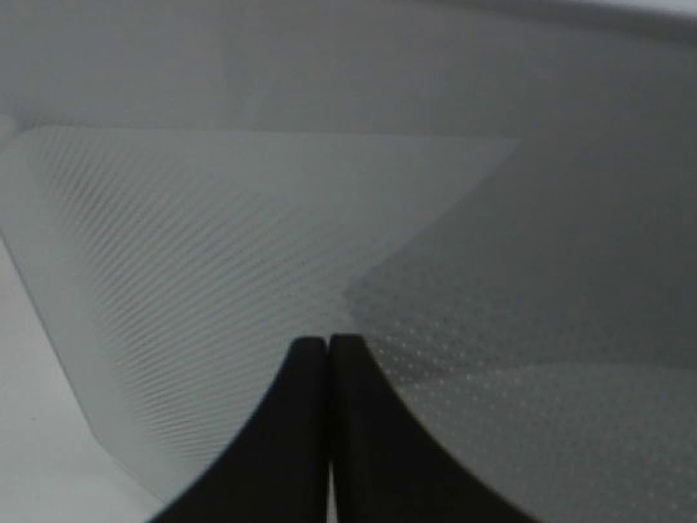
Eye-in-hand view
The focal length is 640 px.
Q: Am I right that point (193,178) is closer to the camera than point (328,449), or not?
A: no
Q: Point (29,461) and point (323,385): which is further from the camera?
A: point (29,461)
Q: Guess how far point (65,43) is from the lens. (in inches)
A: 5
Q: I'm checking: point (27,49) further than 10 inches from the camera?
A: no
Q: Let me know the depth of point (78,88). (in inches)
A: 6
